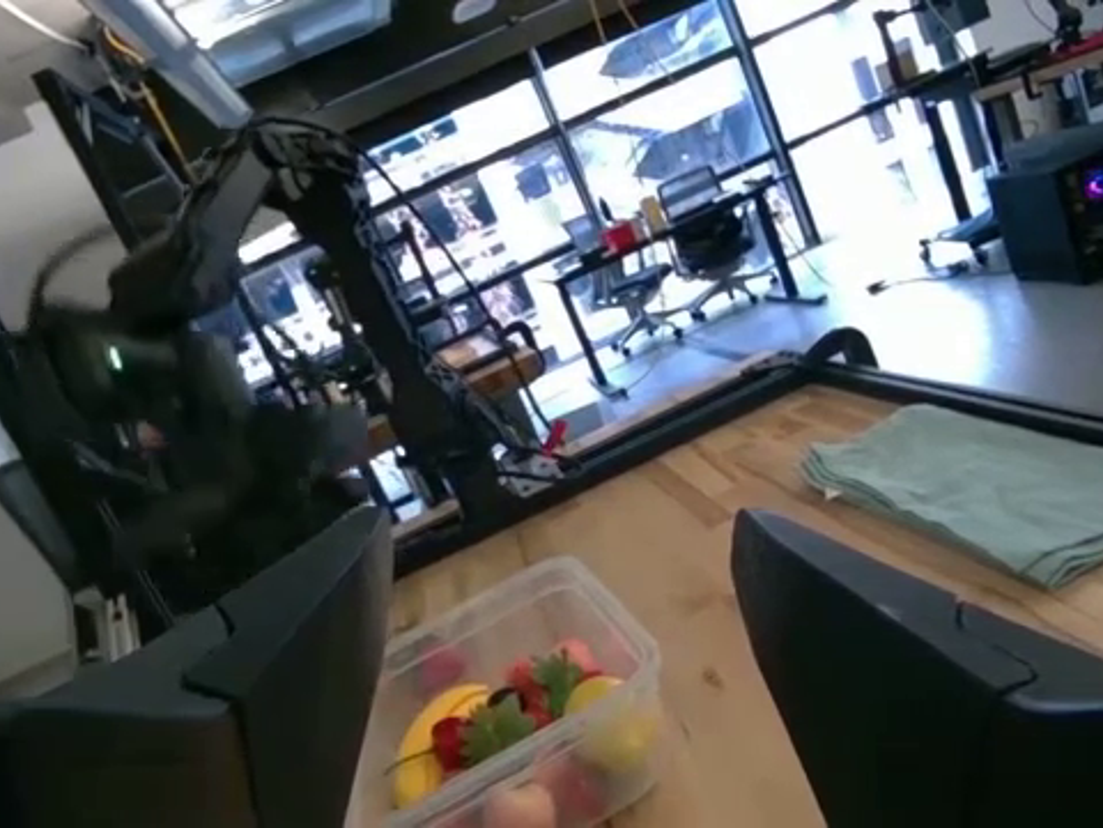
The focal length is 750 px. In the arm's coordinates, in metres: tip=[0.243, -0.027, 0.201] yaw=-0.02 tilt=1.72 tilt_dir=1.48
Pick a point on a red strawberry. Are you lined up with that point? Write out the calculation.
Red strawberry: pixel (451, 725)
Where the gripper would land if lowered straight down: below the picture
Offset right in the picture ~ -0.122 m
Offset up in the picture ~ 0.265 m
Picture right, in the arm's axes = (cos(yaw), sin(yaw)) = (cos(-0.02), sin(-0.02)) = (1.000, -0.020)
Picture up, in the arm's axes = (-sin(yaw), cos(yaw)) = (0.020, 1.000)
Move = offset right * picture right + offset up * picture up = -0.122 * (1.000, -0.020) + 0.265 * (0.020, 1.000) = (-0.117, 0.267) m
New position = tip + move = (0.243, -0.027) + (-0.117, 0.267) = (0.126, 0.240) m
Length of the move = sqrt((-0.117)**2 + 0.267**2) = 0.292 m
Lined up (within 0.02 m)? 0.292 >= 0.02, so no
